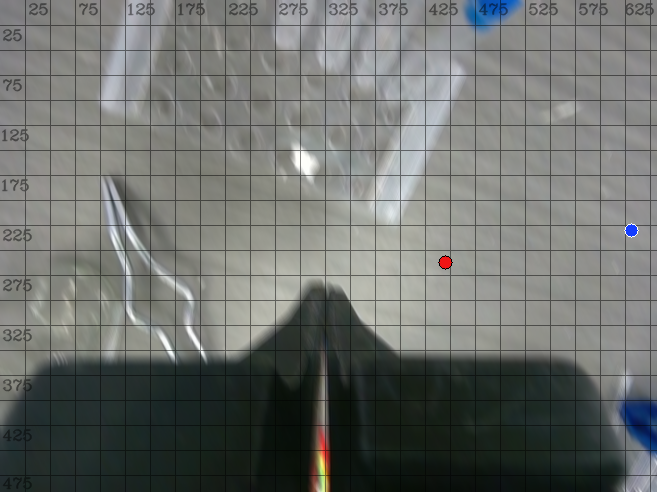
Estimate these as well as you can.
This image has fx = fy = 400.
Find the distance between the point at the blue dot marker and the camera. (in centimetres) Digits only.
25.5
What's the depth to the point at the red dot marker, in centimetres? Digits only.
23.9
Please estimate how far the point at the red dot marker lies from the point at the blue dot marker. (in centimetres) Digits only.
12.8
